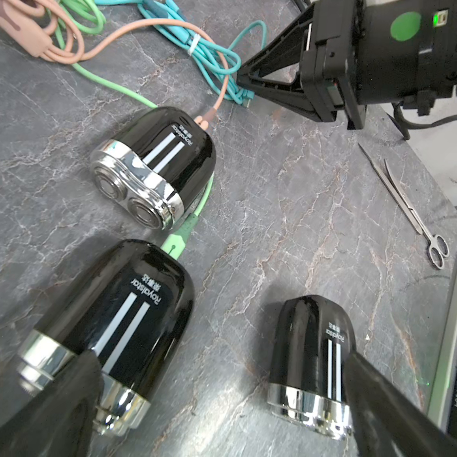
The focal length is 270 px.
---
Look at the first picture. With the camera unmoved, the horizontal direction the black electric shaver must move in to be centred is right.
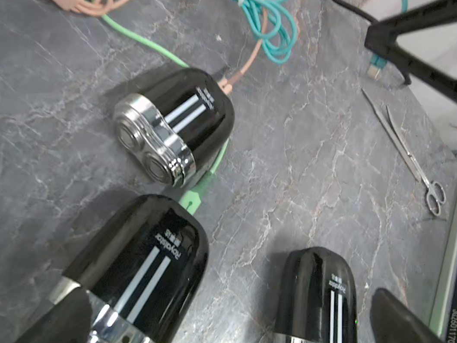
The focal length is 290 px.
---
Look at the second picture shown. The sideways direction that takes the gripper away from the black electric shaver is right.
